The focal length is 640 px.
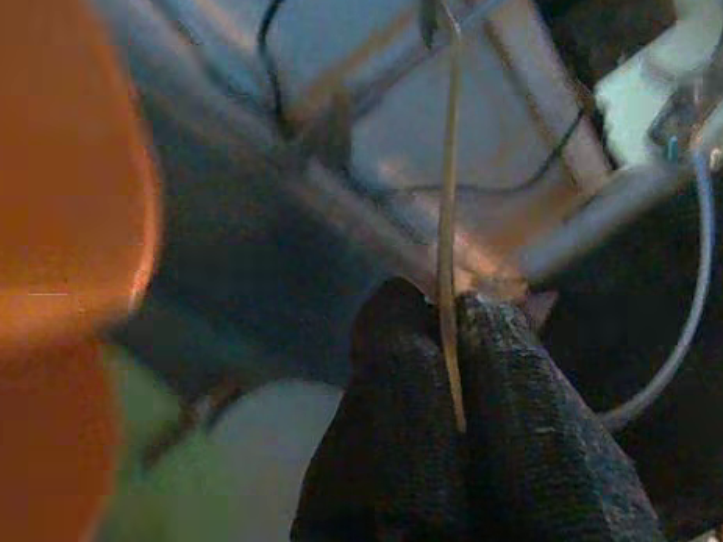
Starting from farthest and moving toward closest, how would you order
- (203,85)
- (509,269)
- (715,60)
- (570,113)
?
(509,269)
(570,113)
(203,85)
(715,60)

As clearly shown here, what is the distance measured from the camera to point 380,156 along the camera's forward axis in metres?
0.616

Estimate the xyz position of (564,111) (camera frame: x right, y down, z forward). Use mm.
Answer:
(206, -161, 629)

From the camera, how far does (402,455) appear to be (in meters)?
0.060

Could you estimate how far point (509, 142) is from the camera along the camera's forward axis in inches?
25.67

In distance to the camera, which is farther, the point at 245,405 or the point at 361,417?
the point at 245,405

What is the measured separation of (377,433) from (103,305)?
110 mm

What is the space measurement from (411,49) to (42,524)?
1.469 ft

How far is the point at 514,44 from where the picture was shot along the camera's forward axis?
54.7 cm

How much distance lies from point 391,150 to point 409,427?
0.566 meters

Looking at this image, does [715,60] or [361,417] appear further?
[715,60]

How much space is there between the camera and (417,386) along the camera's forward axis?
69 millimetres

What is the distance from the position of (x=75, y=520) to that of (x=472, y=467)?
0.435 ft

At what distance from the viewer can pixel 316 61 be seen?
20.28 inches

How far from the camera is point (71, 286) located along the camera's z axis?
0.156 metres

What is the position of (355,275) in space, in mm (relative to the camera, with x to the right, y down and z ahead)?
(-5, 5, 567)

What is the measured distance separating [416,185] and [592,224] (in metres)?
0.202

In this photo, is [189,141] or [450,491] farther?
[189,141]

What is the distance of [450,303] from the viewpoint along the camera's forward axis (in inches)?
3.42

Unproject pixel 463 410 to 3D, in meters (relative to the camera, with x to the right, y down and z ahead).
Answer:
(0.011, 0.016, 0.071)

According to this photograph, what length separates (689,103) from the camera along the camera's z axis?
34.3 cm

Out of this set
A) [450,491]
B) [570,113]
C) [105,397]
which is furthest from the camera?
[570,113]

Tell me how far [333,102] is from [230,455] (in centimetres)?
29.8
